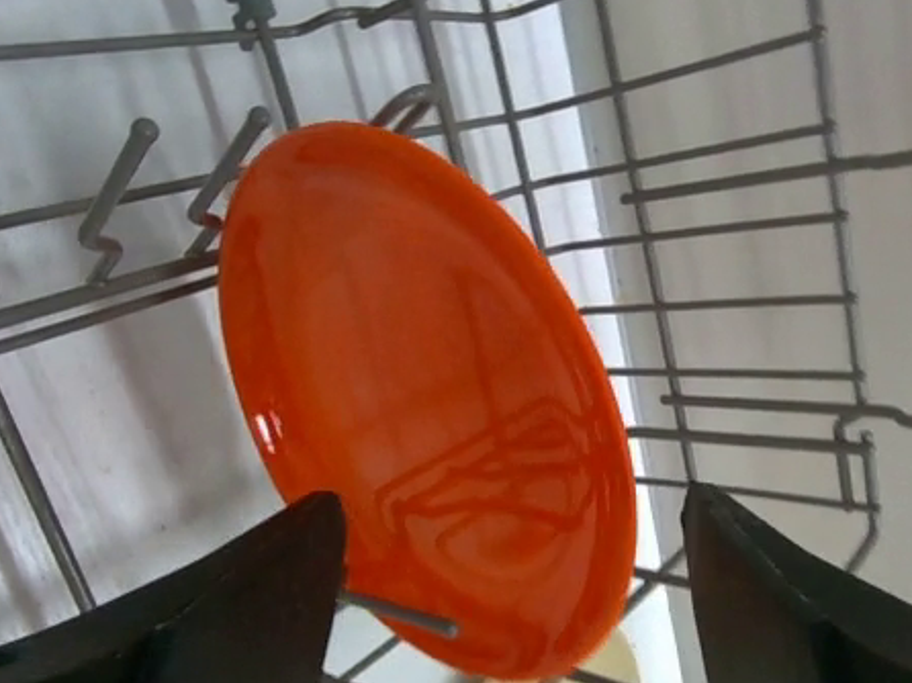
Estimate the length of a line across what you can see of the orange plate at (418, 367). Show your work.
True size ~ 14.0 cm
Opposite edges: (294, 134), (563, 672)
Apparent size = sqrt((563 - 294)**2 + (672 - 134)**2) = 602 px
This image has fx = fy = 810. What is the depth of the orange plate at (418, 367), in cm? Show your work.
Distance = focal length * true size / apparent size = 810 * 14.0 / 602 = 18.8 cm
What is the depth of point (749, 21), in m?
0.376
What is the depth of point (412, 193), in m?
0.169
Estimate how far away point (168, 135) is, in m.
0.260
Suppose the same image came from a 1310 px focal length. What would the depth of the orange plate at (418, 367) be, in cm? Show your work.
Distance = focal length * true size / apparent size = 1310 * 14.0 / 602 = 30.5 cm
